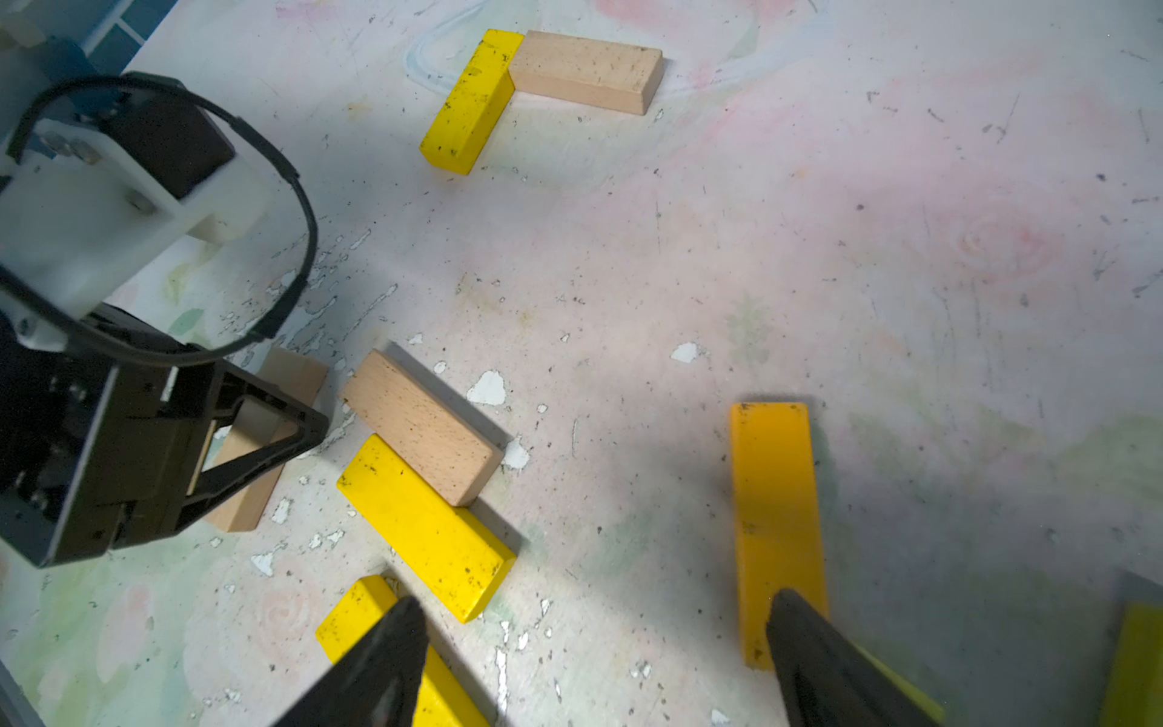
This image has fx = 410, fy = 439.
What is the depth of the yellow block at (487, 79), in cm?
25.5
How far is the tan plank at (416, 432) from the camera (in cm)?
19.0
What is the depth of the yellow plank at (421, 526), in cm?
19.6
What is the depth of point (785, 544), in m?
0.152
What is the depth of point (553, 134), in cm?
25.1
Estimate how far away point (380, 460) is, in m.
0.197
